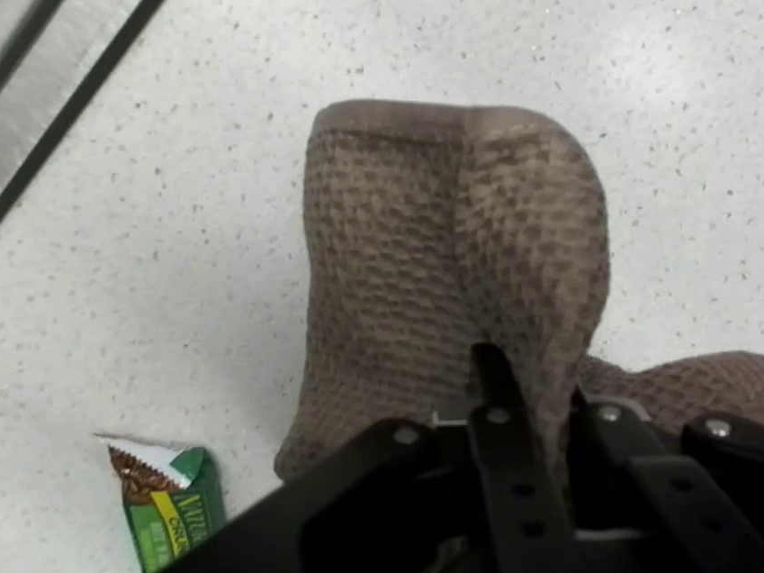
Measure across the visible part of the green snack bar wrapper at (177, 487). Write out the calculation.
Actual span ~ 4.5 cm
Opposite edges: (123, 506), (216, 475)
Apparent span = sqrt((216 - 123)**2 + (506 - 475)**2) = 98 px
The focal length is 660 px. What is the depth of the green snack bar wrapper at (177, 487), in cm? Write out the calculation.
Depth = focal length * actual span / apparent span = 660 * 4.5 / 98 = 30.3 cm
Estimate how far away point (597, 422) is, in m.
0.124
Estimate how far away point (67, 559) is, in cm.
34.7
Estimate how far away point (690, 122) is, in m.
0.274
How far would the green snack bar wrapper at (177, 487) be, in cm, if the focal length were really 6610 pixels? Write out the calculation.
Depth = focal length * actual span / apparent span = 6610 * 4.5 / 98 = 303.5 cm
